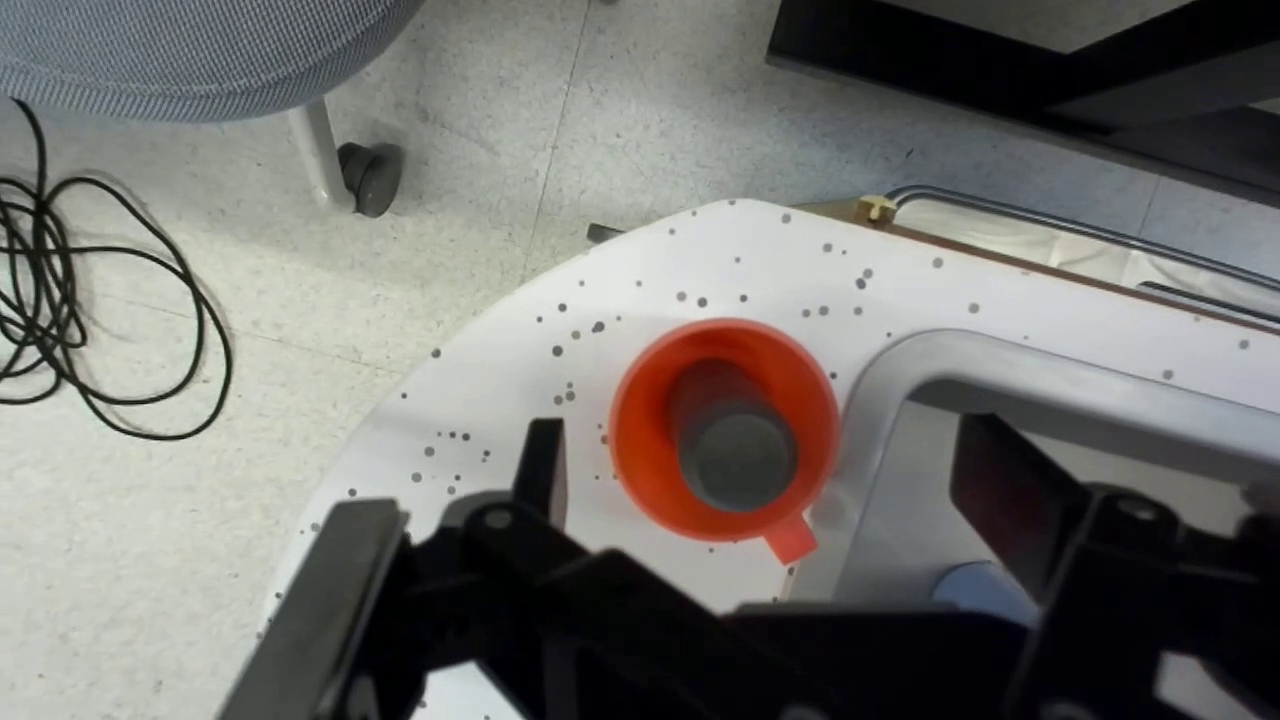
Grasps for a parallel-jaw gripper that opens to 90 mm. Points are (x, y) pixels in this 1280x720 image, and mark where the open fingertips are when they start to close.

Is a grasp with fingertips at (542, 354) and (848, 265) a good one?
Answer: No

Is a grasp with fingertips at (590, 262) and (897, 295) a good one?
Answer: No

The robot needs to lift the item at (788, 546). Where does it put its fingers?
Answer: [[581, 477], [872, 397]]

